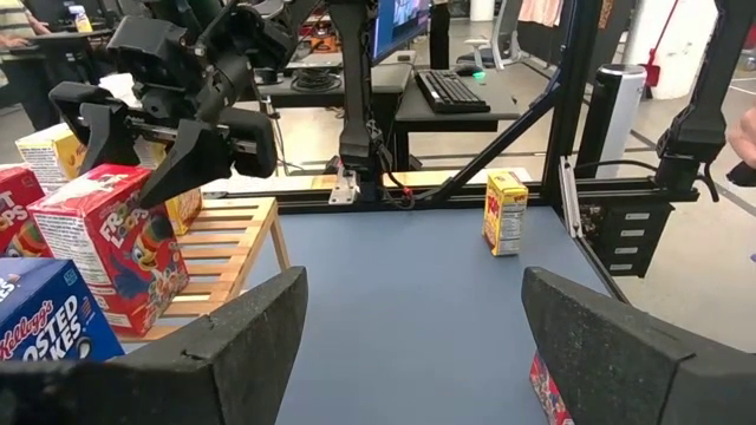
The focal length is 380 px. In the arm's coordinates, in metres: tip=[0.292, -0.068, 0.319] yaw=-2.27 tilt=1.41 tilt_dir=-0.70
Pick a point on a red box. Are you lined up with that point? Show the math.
Red box: at (100, 231)
Spot straight below the gripper: below the image
Gap right in the image ≈ -0.200 m
Gap up in the image ≈ 0.130 m
Image right, in the arm's axes = (cos(yaw), sin(yaw)) = (cos(-2.27), sin(-2.27)) = (-0.644, -0.765)
Image up, in the arm's axes = (-sin(yaw), cos(yaw)) = (0.765, -0.644)
Move = gap right × image right + gap up × image up = -0.200 × (-0.644, -0.765) + 0.130 × (0.765, -0.644) = (0.228, 0.069) m
New position = tip + move = (0.292, -0.068) + (0.228, 0.069) = (0.520, 0.001) m
Length of the move = √(0.228² + 0.069²) = 0.238 m
Lined up (within 0.02 m)? 0.238 ≥ 0.02, so no
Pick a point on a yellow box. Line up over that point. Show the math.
Yellow box: at (51, 149)
Spot straight below the gripper: below the image
Gap right in the image ≈ -0.327 m
Gap up in the image ≈ 0.261 m
Image right, in the arm's axes = (cos(yaw), sin(yaw)) = (cos(-2.27), sin(-2.27)) = (-0.644, -0.765)
Image up, in the arm's axes = (-sin(yaw), cos(yaw)) = (0.765, -0.644)
Move = gap right × image right + gap up × image up = -0.327 × (-0.644, -0.765) + 0.261 × (0.765, -0.644) = (0.410, 0.082) m
New position = tip + move = (0.292, -0.068) + (0.410, 0.082) = (0.702, 0.014) m
Length of the move = √(0.410² + 0.082²) = 0.418 m
Already lined up (within 0.02 m)? 0.418 ≥ 0.02, so no
